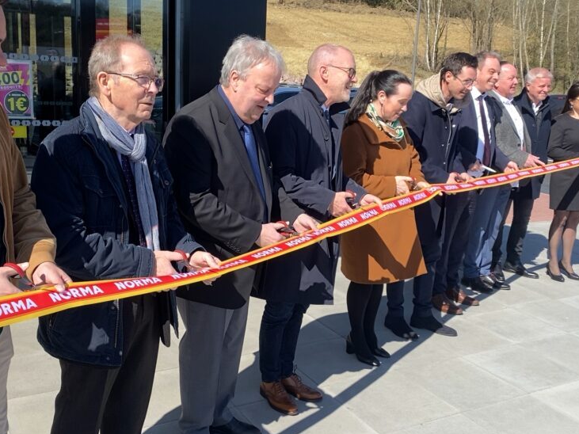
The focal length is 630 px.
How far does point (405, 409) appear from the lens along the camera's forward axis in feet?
12.8

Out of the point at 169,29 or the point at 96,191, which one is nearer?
the point at 96,191

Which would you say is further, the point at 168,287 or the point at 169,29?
the point at 169,29

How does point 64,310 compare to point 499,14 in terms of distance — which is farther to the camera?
point 499,14

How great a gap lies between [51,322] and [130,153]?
0.73 m

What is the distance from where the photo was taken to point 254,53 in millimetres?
3072

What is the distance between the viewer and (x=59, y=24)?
5.81 m

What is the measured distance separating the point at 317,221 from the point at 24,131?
347 centimetres

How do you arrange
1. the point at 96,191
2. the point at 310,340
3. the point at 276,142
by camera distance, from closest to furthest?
1. the point at 96,191
2. the point at 276,142
3. the point at 310,340

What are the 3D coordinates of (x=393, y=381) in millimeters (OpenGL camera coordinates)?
(704, -1116, -4298)

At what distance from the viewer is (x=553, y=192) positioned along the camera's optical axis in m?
6.82

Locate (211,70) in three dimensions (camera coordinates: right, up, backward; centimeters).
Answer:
(-74, 138, -590)

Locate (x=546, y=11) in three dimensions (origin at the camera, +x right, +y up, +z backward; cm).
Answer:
(1420, 1134, -3507)

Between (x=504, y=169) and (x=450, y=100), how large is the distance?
1.32m

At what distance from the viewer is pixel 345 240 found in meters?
4.47

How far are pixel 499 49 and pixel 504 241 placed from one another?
41273 mm

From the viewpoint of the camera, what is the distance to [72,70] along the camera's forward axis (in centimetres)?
596

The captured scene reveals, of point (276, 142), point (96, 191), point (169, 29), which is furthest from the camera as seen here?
point (169, 29)

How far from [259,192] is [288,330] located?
1.14m

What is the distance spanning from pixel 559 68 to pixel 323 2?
33.2m

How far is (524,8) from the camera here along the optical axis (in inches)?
1380

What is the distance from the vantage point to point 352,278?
14.4ft

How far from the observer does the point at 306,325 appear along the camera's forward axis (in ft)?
17.2
